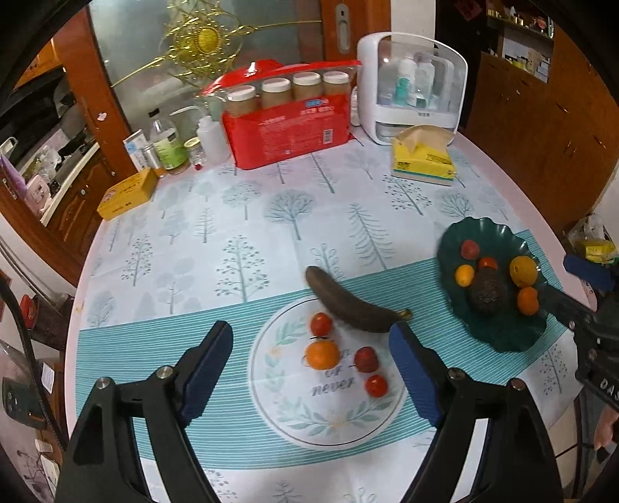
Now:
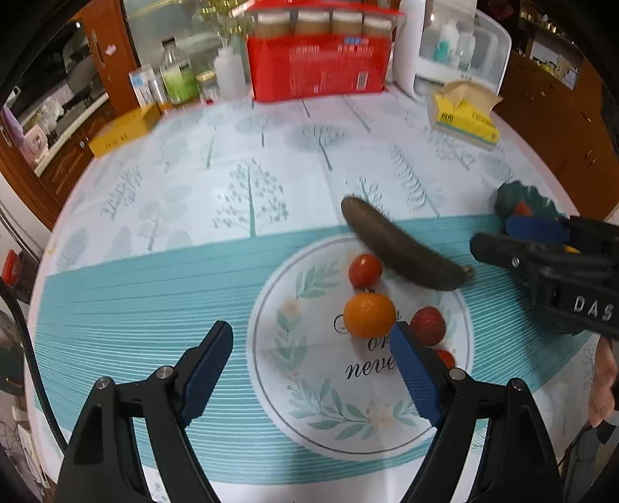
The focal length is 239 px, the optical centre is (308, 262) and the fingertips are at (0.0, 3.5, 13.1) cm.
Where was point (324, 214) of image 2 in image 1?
[294, 281]
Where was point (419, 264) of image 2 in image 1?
[361, 316]
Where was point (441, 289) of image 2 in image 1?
[381, 332]
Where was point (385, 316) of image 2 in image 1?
[333, 354]
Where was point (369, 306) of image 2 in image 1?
[323, 348]
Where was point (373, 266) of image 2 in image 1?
[326, 321]
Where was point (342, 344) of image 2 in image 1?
[307, 373]
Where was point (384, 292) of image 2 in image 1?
[334, 338]
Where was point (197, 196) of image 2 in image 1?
[200, 268]
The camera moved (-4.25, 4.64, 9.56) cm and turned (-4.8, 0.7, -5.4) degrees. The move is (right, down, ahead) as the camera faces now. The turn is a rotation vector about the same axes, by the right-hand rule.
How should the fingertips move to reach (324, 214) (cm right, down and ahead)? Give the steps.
Same point in image 1: (294, 281)
Lens distortion: small
With the camera's turn undone = (294, 281) rotated by (4.8, -0.7, 5.4) degrees = (290, 259)
Disparity in y = 259 − 214 = 45 px
Pixels from centre = 259 − 262 = -3 px
Depth = (focal length × move down − pixels from centre × move ahead) / disparity = (239 × 4.64 − (-3) × 9.56) / 45 = (1108.96 − (-28.68)) / 45 = 1137.64 / 45 = 25.3 cm
Right of the camera = (x − centre x) × depth / focal length = (324 − 308) × 25.3 / 239 = 1.7 cm
Down from the camera = (y − centre y) × depth / focal length = (214 − 262) × 25.3 / 239 = -5.1 cm
Offset = (right, down, depth) − fingertips = (1.7, -5.1, 25.3) − (0.0, 3.5, 13.1) = (1.7, -8.6, 12.2) cm
Would closing now pinch that exact spot? no
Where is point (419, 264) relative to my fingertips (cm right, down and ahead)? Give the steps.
Same point in image 1: (361, 316)
Lens distortion: too large to triangulate
Depth ≈ 18.3 cm
Right of the camera ≈ 9.3 cm
Down from the camera ≈ 0.2 cm
Offset = (right, down, depth) − fingertips = (9.3, 0.2, 18.3) − (0.0, 3.5, 13.1) = (9.3, -3.3, 5.2) cm
Would closing now pinch that exact spot? no
